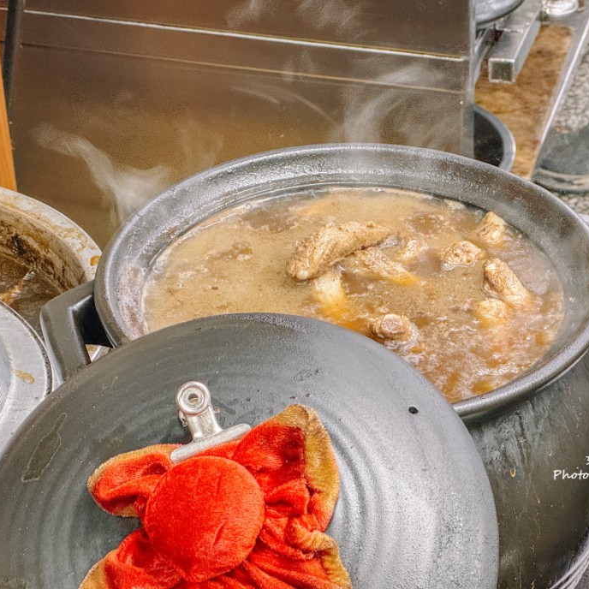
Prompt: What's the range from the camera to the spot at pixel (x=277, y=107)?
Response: About 1.456 m

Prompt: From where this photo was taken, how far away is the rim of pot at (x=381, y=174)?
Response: About 1.134 m

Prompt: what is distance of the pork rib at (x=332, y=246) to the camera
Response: About 1.043 m

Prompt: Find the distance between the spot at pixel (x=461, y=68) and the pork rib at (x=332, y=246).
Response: About 0.386 m

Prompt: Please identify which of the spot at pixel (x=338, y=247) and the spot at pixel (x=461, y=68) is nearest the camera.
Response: The spot at pixel (x=338, y=247)

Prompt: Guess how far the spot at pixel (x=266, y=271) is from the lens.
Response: About 1.065 m

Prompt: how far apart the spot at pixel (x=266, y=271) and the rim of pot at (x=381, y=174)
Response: About 0.158 m

